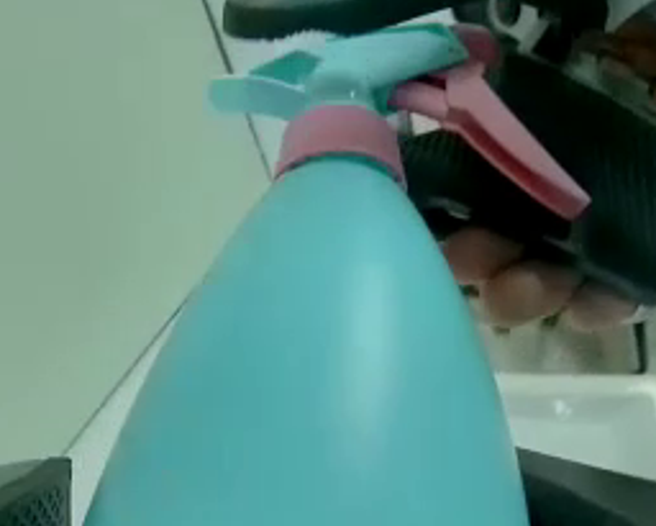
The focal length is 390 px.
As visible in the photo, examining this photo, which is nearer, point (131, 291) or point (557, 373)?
point (131, 291)

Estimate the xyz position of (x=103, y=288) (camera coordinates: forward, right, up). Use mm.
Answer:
(1043, -672, -79)

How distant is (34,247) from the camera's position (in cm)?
82.9

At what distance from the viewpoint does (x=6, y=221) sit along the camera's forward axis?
75.3cm

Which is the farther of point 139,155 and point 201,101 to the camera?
point 201,101

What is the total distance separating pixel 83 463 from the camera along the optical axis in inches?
33.57

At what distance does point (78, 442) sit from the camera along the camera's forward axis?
36.31 inches

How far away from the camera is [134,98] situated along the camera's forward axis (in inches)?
44.39

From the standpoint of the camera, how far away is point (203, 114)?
145.9cm

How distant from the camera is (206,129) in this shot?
147.9 cm

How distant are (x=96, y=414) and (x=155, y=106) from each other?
1.056 metres

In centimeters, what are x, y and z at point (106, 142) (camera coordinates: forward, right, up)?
(103.3, -66.7, 37.7)

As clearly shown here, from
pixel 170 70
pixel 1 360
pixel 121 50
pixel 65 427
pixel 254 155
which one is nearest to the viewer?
pixel 1 360

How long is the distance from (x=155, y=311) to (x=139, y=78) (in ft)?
2.670

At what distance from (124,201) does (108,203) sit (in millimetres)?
61

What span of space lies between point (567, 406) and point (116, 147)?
1255 mm

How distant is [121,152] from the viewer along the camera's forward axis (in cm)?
109.1
